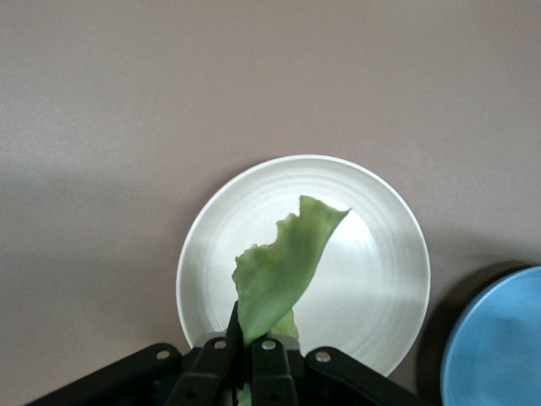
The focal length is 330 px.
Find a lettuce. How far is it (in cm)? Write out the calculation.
Pixel: (282, 266)
Edge pixels: (243, 333), (311, 197)
Size in pixels = √((311 - 243)² + (333 - 197)²) = 152 px
Actual size ≈ 5.9 cm
Distance = focal length × actual size / size in pixels = 330 × 5.9 / 152 = 12.8 cm
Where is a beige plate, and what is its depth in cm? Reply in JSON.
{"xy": [380, 278], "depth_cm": 26.8}
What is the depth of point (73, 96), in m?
0.248
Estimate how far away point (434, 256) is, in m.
0.286
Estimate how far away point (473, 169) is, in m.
0.288
